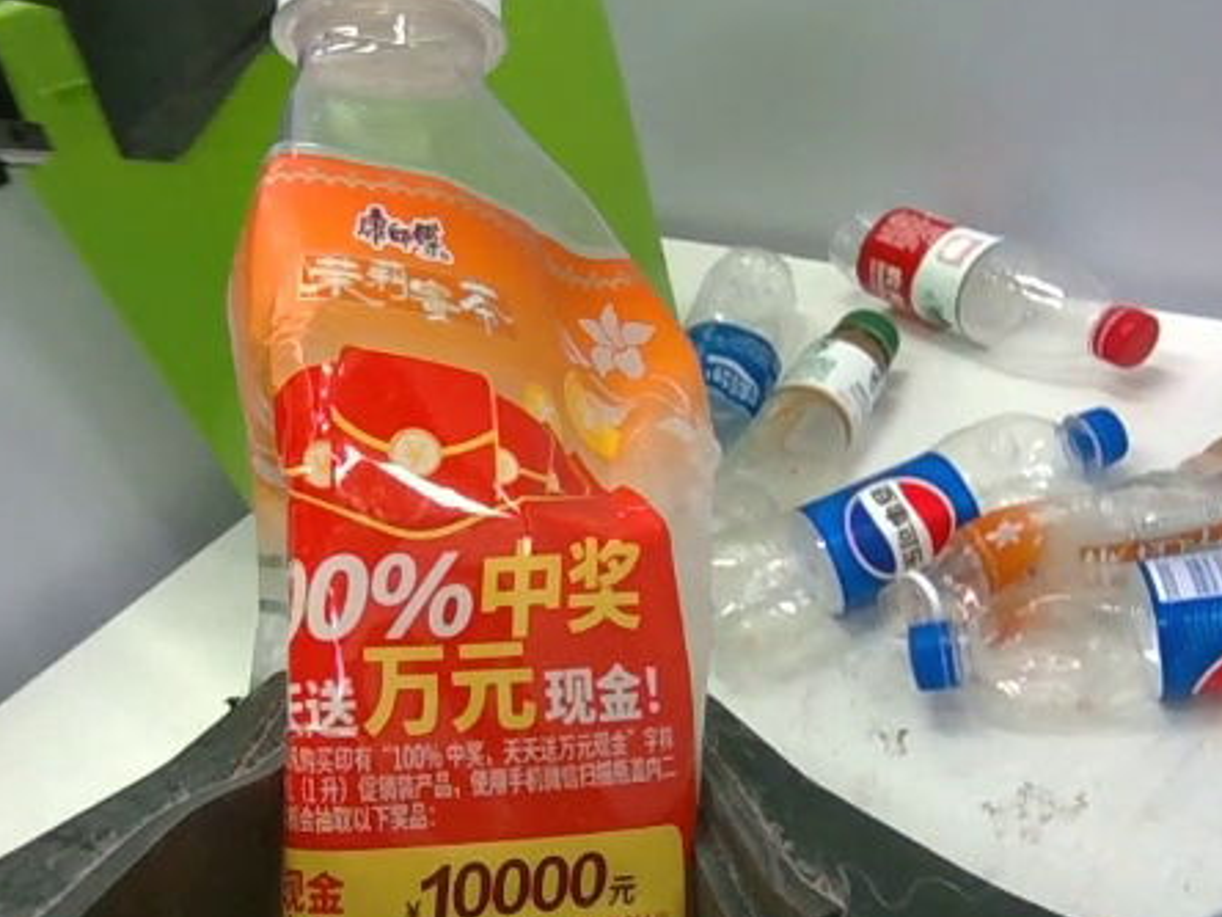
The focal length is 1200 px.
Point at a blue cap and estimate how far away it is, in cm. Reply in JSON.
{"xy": [1099, 436], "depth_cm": 58.7}
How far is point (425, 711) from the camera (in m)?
0.101
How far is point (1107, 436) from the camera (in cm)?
58.7
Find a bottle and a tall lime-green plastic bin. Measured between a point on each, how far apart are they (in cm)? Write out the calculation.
Bottle: pixel (961, 279), depth ≈ 69.6 cm
Tall lime-green plastic bin: pixel (152, 216), depth ≈ 59.3 cm
Gap in the image plane ≈ 44.2 cm
Depth gap = 69.6 - 59.3 = 10.3 cm
Distance = √(gap in the image plane² + depth gap²) = √(44.2² + 10.3²) = 45.4 cm
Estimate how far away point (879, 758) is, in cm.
52.8
